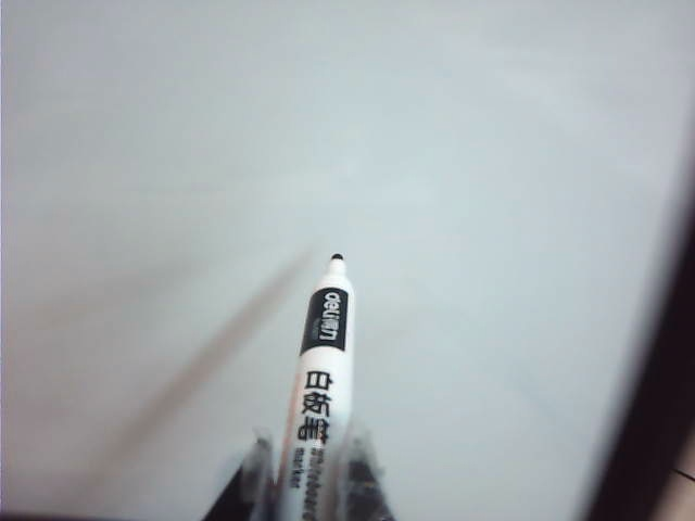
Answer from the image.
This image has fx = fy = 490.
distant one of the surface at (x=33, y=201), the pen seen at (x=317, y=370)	surface at (x=33, y=201)
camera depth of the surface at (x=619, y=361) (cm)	24.0
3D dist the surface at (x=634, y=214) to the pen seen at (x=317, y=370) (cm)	15.5
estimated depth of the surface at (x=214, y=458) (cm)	28.9
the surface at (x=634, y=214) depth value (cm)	20.2
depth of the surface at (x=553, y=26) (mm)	169
